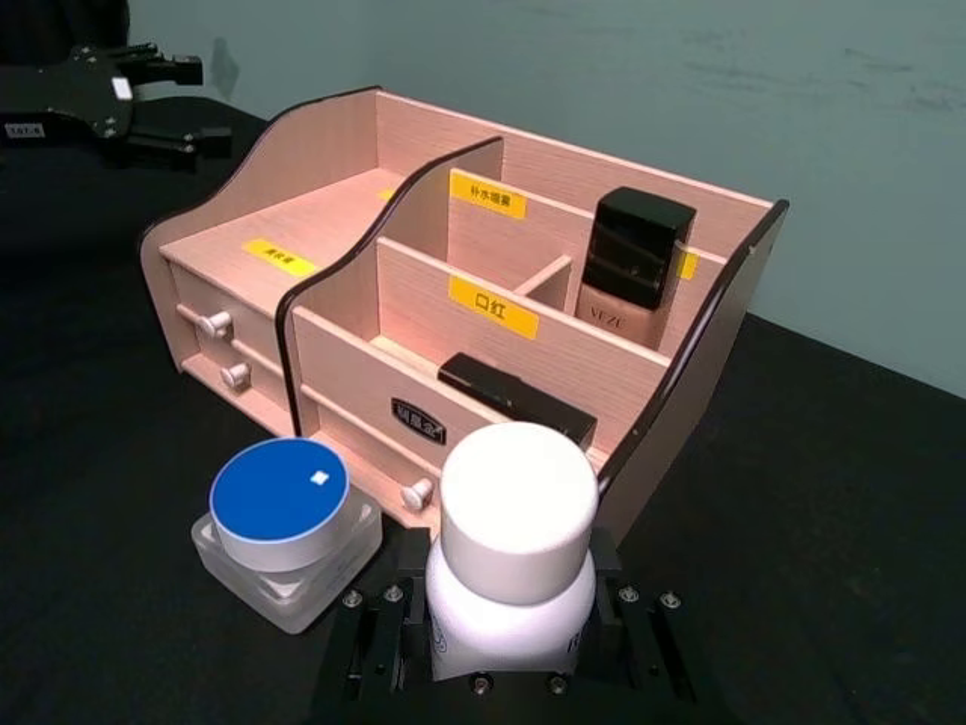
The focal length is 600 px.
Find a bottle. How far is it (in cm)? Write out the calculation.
Position in the image: (639, 234)
Edges: (588, 254), (677, 277)
Apparent size = sqrt((677 - 588)**2 + (277 - 254)**2) = 92 px
True size ~ 4.0 cm
Distance = focal length * true size / apparent size = 600 * 4.0 / 92 = 26.1 cm
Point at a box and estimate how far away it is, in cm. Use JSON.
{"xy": [390, 234], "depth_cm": 30.7}
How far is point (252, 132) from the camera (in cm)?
72.6
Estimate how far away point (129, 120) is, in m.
0.35
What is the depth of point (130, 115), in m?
0.36
